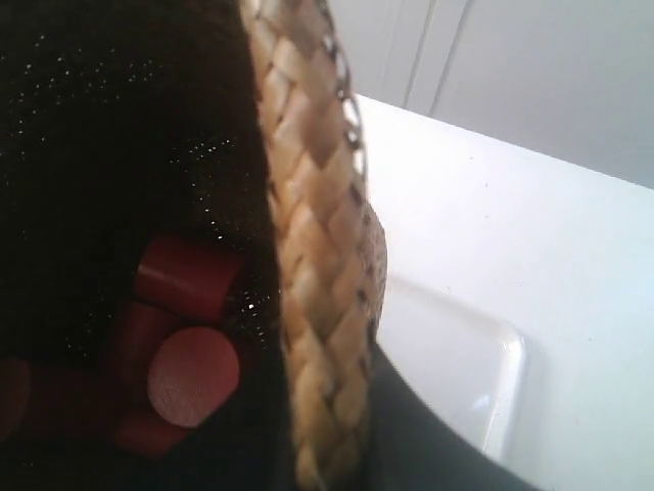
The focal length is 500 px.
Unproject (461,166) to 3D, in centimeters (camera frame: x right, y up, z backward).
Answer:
(16.7, 7.1, -62.2)

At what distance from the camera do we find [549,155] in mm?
661

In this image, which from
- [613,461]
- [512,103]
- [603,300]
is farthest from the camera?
[512,103]

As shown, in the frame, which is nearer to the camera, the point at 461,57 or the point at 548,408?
the point at 548,408

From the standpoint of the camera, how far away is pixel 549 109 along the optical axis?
0.624 metres

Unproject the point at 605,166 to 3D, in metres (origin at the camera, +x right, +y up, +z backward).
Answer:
(0.356, 0.074, -0.647)

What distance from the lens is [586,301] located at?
0.512 metres

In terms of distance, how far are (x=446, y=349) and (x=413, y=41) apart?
1.214 ft

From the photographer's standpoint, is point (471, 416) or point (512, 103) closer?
point (471, 416)

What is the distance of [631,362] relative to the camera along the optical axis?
0.471m

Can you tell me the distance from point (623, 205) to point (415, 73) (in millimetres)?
296

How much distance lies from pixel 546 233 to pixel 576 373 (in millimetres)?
162

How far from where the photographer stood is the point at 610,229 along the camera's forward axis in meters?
0.574

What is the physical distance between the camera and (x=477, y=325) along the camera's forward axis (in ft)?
1.584

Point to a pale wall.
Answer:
[553,71]

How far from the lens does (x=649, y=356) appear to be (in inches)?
18.76

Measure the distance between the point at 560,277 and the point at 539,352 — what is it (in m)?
0.096

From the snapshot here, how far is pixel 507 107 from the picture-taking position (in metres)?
0.635
